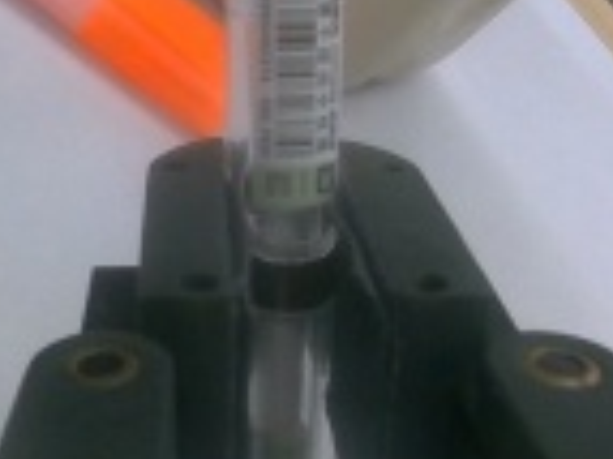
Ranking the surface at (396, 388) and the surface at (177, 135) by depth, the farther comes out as the surface at (177, 135).
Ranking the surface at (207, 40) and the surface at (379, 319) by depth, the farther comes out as the surface at (207, 40).
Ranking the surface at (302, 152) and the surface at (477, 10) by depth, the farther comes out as the surface at (477, 10).
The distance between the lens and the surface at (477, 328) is 0.079 metres.
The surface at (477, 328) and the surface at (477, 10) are 0.177 metres apart.
